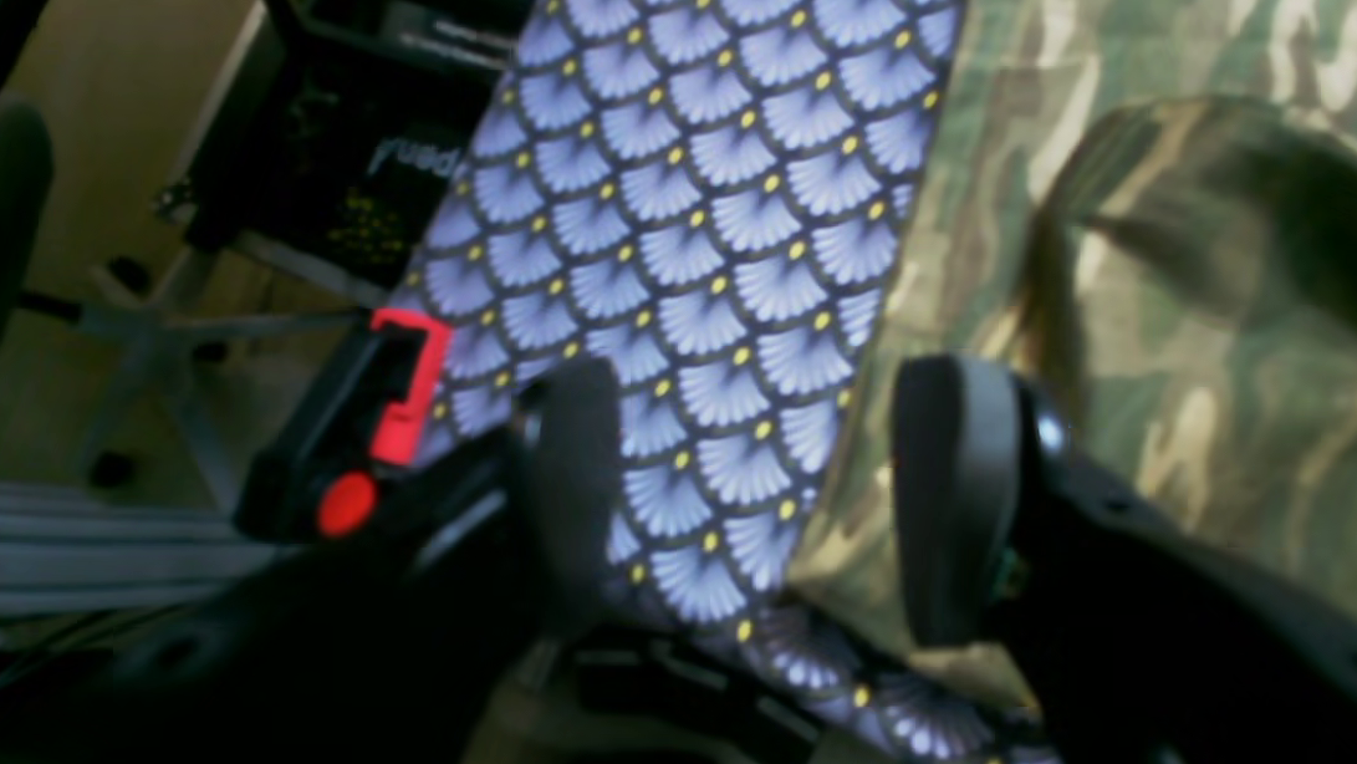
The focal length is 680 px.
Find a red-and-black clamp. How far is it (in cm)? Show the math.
Position in the image: (343, 448)
Endpoints: (272, 541), (437, 321)
Apparent span = √((437 - 272)² + (541 - 321)²) = 275 px
Physical span ≈ 9.2 cm
Distance from the camera = focal length × physical span / apparent span = 680 × 9.2 / 275 = 22.7 cm
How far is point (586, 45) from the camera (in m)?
0.257
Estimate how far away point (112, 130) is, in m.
1.609
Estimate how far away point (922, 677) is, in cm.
19.2
